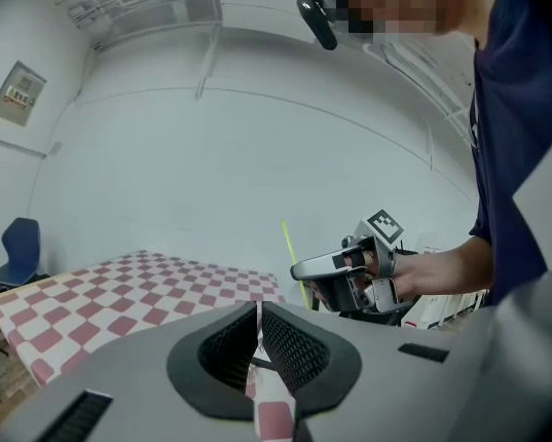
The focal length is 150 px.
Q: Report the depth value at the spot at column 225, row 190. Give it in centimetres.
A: 102.4 centimetres
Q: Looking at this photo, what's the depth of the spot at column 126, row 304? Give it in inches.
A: 13.6 inches
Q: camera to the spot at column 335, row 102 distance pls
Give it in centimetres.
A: 119.2 centimetres
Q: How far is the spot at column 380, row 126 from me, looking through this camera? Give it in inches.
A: 50.8 inches
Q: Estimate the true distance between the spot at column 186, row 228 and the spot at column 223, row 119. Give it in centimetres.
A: 86.4 centimetres
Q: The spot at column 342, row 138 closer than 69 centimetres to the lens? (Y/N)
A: N
